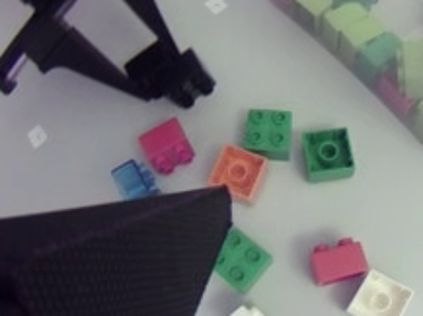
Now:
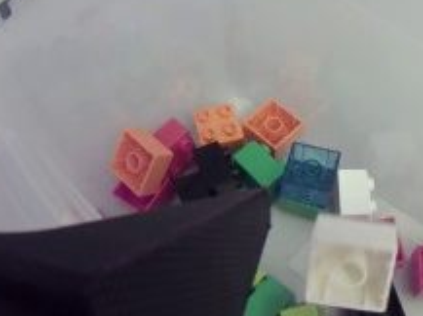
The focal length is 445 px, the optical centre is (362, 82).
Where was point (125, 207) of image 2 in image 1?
out of view
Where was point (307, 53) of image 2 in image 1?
out of view
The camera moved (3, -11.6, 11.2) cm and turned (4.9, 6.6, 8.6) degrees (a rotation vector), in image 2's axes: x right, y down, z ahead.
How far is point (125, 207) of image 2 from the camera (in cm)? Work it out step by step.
Match in image 1: out of view, so can't triangulate
Depth ≈ 26.4 cm
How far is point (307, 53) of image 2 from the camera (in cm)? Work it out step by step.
Match in image 1: out of view, so can't triangulate
Depth ≈ 26.9 cm
